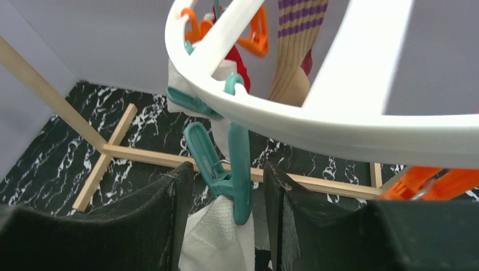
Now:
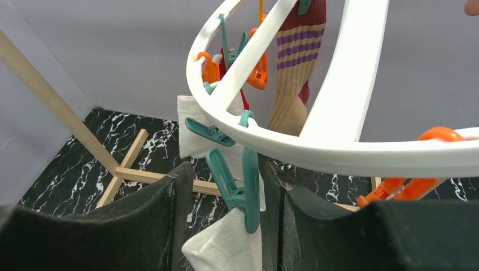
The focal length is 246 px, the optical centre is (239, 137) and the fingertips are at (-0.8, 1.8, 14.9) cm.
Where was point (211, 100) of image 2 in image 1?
[191, 62]
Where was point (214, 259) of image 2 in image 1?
[198, 255]
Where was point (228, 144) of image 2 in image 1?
[217, 118]
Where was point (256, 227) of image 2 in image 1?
[247, 217]
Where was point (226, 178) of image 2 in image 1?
[211, 159]
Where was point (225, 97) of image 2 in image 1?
[209, 60]
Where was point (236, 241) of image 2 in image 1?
[222, 235]
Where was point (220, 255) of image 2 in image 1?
[204, 249]
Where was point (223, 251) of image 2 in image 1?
[208, 245]
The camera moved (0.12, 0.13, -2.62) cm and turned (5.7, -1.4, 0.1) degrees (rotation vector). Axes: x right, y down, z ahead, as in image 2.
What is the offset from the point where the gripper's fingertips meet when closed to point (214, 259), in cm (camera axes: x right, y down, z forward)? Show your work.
Same point in image 1: (198, 255)
Lens distortion: small
Without the rotation = (198, 255) rotated by (-5.7, 1.4, -0.1) degrees = (202, 286)
Shift in y = 286 - 259 = 27 px
Pixels from centre = 286 - 137 = 149 px
Depth = (focal length * move down - pixels from centre * move ahead) / shift = (246 * 0.13 - 149 * (-2.62)) / 27 = (31.98 - (-390.38)) / 27 = 422.36 / 27 = 15.6 cm
Right of the camera = (x - centre x) * depth / focal length = (214 - 239) * 15.6 / 246 = -1.6 cm
Down from the camera = (y - centre y) * depth / focal length = (259 - 137) * 15.6 / 246 = 7.7 cm
From the fingertips = (right, down, depth) - fingertips = (-1.6, 7.7, 15.6) - (-0.8, 1.8, 14.9) = (-0.8, 5.9, 0.7) cm
Would closing now pinch that exact spot? no
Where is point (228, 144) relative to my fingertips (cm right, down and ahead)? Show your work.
Same point in image 1: (217, 118)
Lens distortion: small
Without the rotation = (217, 118) rotated by (-5.7, 1.4, -0.1) degrees = (223, 143)
Shift in x = 223 - 228 = -5 px, too small to triangulate
Depth by eye ≈ 19.6 cm
Right of the camera = (x - centre x) * depth / focal length = (228 - 239) * 19.6 / 246 = -0.9 cm
Down from the camera = (y - centre y) * depth / focal length = (144 - 137) * 19.6 / 246 = 0.6 cm
From the fingertips = (right, down, depth) - fingertips = (-0.9, 0.6, 19.6) - (-0.8, 1.8, 14.9) = (-0.1, -1.2, 4.7) cm
Would closing now pinch that exact spot? no
